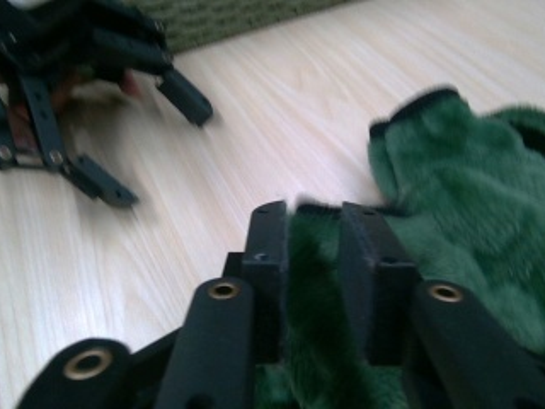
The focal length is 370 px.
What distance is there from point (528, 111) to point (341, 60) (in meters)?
0.147

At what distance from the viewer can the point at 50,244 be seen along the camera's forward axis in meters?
0.223

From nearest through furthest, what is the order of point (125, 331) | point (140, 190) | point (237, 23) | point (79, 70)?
point (125, 331) < point (140, 190) < point (79, 70) < point (237, 23)

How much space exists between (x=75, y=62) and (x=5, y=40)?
0.118 feet

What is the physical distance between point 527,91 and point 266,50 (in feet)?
0.682

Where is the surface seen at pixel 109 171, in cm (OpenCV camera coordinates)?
(-11.1, -2.3, 25.3)

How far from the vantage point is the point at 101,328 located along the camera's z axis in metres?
0.192

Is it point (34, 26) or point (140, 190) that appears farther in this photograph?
point (140, 190)

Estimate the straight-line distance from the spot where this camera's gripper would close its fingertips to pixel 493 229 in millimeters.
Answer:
90

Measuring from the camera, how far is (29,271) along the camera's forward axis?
0.213m

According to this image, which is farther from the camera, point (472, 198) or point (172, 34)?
point (172, 34)

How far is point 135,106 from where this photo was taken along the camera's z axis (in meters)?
0.291

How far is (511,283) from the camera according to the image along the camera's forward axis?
0.140 meters

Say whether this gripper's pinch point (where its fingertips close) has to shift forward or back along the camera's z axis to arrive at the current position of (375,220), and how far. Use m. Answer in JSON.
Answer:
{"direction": "back", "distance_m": 0.021}

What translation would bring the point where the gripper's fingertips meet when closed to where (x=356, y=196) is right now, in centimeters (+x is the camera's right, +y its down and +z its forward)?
(4.2, -1.1, 11.6)

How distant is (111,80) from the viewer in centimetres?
27.4

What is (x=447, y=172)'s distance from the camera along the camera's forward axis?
16.8cm

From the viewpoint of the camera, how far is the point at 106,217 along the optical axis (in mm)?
231

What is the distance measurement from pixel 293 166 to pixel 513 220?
0.132 meters

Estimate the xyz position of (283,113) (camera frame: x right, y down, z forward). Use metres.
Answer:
(0.008, -0.068, 0.275)

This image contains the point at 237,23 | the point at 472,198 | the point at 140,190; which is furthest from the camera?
the point at 237,23

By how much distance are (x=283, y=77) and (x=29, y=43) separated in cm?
17.3

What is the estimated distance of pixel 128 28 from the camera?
240 millimetres

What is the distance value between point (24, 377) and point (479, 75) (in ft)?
1.164

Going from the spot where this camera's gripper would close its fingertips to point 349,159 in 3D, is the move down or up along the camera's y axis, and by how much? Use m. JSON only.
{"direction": "up", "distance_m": 0.036}

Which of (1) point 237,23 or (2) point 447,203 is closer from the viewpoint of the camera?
(2) point 447,203

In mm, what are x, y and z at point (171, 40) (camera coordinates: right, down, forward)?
(-85, -139, 311)
